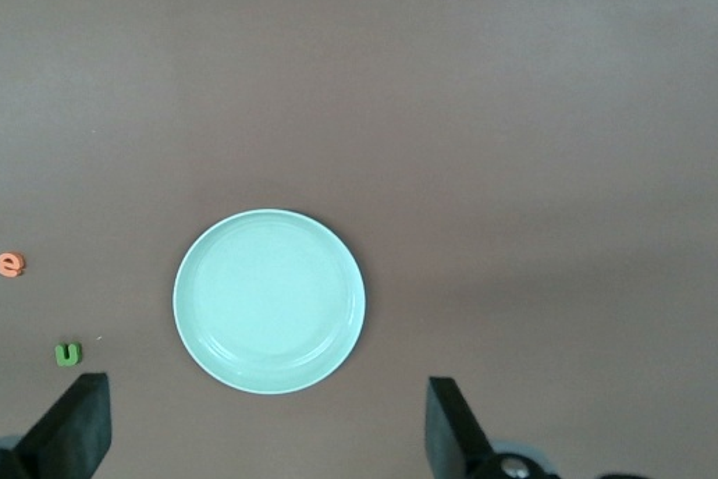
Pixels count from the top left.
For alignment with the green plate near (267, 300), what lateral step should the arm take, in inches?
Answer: left 1.1
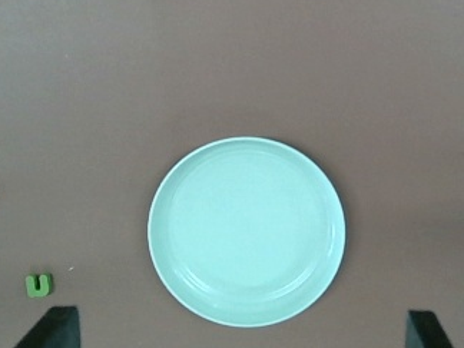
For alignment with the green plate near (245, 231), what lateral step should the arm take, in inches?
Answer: left 1.0
